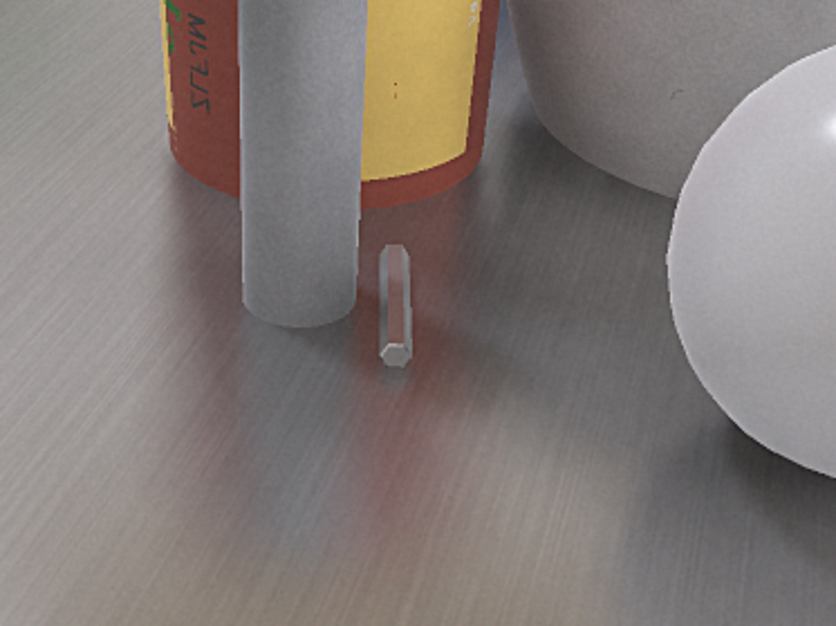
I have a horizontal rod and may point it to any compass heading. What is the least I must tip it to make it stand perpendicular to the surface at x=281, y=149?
0°

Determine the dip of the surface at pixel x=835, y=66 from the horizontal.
27°

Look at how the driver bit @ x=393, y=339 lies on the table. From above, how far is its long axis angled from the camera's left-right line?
89°

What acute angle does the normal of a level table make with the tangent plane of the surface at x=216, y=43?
1°

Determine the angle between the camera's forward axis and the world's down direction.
58°

